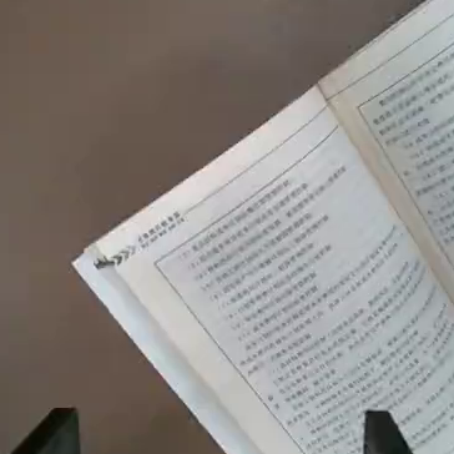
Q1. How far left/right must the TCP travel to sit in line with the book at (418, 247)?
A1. Approximately 10.5 centimetres right.

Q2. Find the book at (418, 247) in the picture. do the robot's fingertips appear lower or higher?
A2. In the picture, the robot's fingertips appear lower than the book at (418, 247).

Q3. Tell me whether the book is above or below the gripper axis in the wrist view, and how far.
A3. I'd say 4.1 centimetres up.

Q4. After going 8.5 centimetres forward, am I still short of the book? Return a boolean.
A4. true

